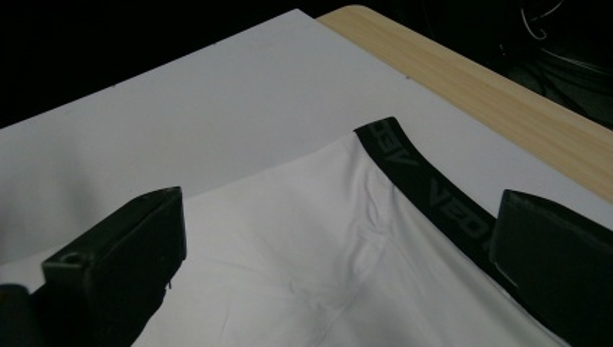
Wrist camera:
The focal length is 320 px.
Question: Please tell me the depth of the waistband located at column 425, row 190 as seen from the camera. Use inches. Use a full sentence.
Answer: Looking through the camera, the waistband located at column 425, row 190 is about 8.9 inches away.

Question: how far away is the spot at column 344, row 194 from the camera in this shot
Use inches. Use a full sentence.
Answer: Relative to the camera, the spot at column 344, row 194 sits at a depth of 9.2 inches.

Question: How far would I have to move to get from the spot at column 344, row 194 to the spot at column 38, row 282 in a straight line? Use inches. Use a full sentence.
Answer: The vector from the spot at column 344, row 194 to the spot at column 38, row 282 has a length of 8.7 inches.

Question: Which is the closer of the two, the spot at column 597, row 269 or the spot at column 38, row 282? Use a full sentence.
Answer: From the camera's viewpoint, the closer of the spot at column 597, row 269 and the spot at column 38, row 282 is the spot at column 597, row 269.

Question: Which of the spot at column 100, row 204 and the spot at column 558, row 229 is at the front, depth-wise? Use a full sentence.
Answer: Measured from the camera, the closer of the spot at column 100, row 204 and the spot at column 558, row 229 is the spot at column 558, row 229.

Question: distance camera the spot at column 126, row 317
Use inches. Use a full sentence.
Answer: The distance between the lens and the spot at column 126, row 317 is 2.4 inches.

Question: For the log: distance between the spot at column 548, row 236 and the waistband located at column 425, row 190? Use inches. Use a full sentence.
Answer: The vector from the spot at column 548, row 236 to the waistband located at column 425, row 190 has a length of 6.2 inches.

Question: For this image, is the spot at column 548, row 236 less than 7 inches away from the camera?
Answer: Yep

